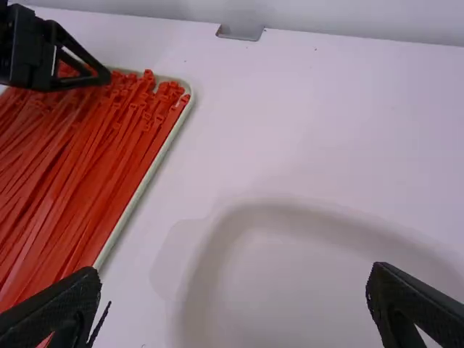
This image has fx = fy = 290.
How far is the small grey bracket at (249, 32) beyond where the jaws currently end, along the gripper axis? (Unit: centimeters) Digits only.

38.1

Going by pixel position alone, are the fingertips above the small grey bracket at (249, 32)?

no

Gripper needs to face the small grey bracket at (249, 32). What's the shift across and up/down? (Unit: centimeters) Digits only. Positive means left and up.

[-2.0, +8.2]

